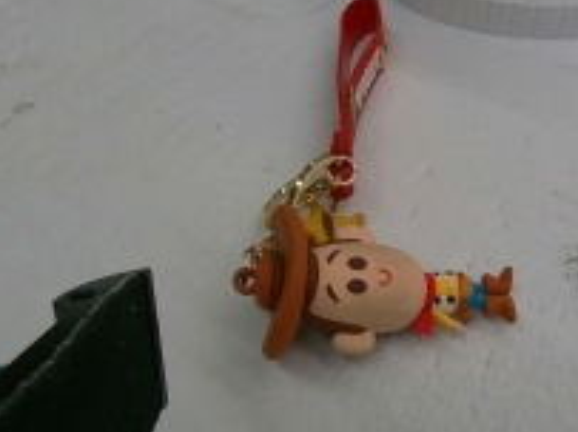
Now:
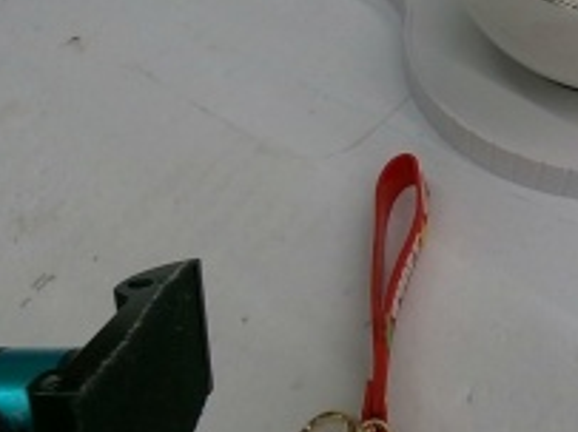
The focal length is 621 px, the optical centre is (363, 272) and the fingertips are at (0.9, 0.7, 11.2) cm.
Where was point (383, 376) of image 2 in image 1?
[350, 135]
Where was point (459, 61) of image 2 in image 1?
out of view
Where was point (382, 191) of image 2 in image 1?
[346, 24]
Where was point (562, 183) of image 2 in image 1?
[507, 19]
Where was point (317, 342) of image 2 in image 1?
[286, 140]
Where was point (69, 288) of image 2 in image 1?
[49, 111]
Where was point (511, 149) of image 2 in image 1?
out of view
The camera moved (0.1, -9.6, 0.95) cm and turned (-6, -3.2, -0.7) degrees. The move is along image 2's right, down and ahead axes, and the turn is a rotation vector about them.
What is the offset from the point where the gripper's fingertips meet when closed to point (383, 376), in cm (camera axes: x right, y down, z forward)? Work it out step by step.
In image 1: (350, 135)
Lens distortion: small
Corrected for the turn = (350, 135) rotated by (6, 3.2, 0.7) degrees = (387, 65)
Disparity in y = 65 - 376 = -311 px
Pixels from centre = 65 - 272 = -207 px
Depth = (focal length · move down - pixels from centre · move ahead) / disparity = (621 · (-9.6) - (-207) · 0.95) / (-311) = (-5961.6 - (-196.65)) / (-311) = -5764.95 / (-311) = 18.5 cm
Right of the camera = (x - centre x) · depth / focal length = (383 - 363) · 18.5 / 621 = 0.6 cm
Down from the camera = (y - centre y) · depth / focal length = (376 - 272) · 18.5 / 621 = 3.1 cm
From the fingertips = (right, down, depth) - fingertips = (0.6, 3.1, 18.5) - (0.9, 0.7, 11.2) = (-0.3, 2.4, 7.3) cm
Would closing now pinch that exact spot? no
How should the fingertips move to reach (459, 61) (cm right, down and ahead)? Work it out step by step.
In image 1: out of view, so can't triangulate
Depth ≈ 25.9 cm
Right of the camera = (x - centre x) · depth / focal length = (459 - 363) · 25.9 / 621 = 4.0 cm
Down from the camera = (y - centre y) · depth / focal length = (61 - 272) · 25.9 / 621 = -8.8 cm
From the fingertips = (right, down, depth) - fingertips = (4.0, -8.8, 25.9) - (0.9, 0.7, 11.2) = (3.1, -9.5, 14.7) cm
Would closing now pinch that exact spot? no
